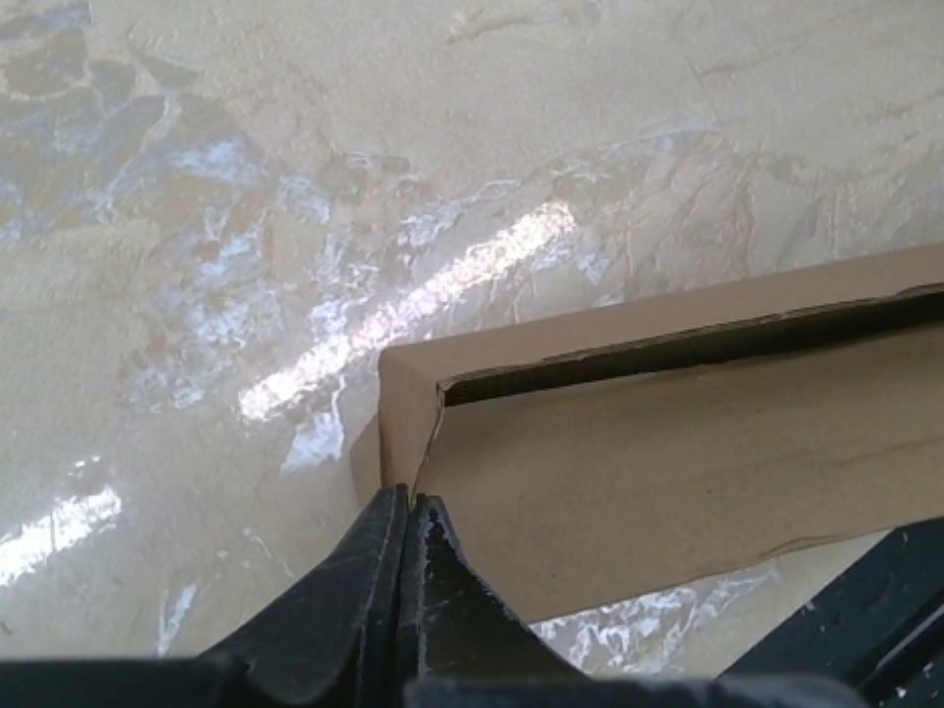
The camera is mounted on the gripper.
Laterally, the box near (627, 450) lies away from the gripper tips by 0.050 m right.
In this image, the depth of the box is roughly 0.189 m.
